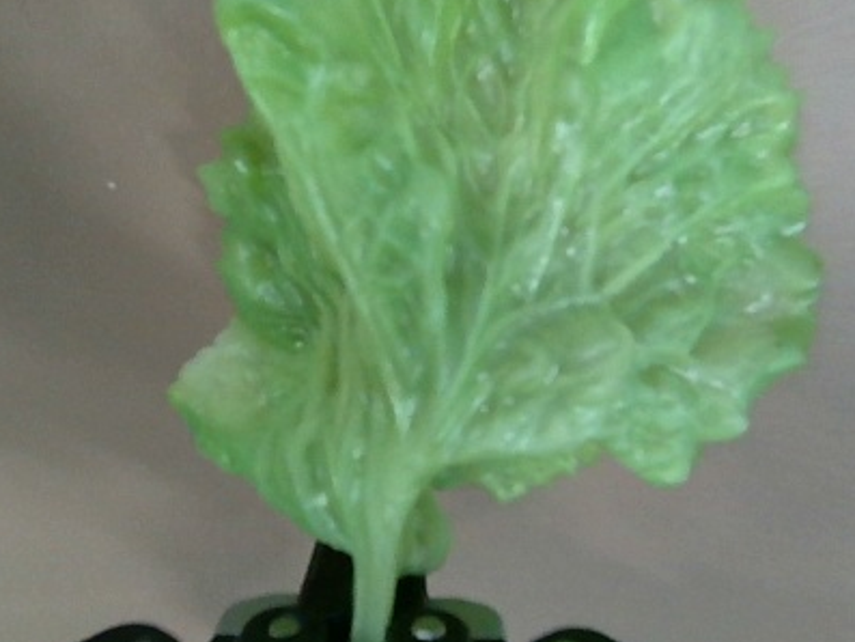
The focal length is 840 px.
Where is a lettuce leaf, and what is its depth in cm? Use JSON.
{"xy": [494, 263], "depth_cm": 13.0}
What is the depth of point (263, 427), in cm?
14.2
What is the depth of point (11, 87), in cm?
14.8
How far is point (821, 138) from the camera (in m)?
0.138
